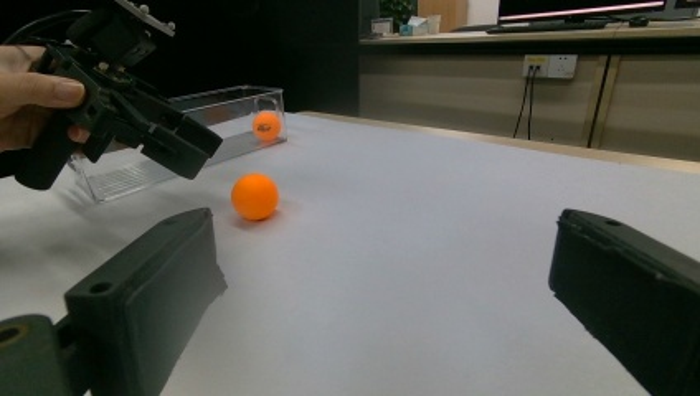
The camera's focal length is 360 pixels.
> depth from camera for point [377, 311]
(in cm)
20.1cm
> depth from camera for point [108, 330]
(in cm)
5.7cm
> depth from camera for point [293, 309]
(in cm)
20.7cm
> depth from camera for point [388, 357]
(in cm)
17.3cm
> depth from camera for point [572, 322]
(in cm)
18.4cm
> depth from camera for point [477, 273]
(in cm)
22.5cm
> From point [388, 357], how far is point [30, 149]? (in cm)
30.0cm
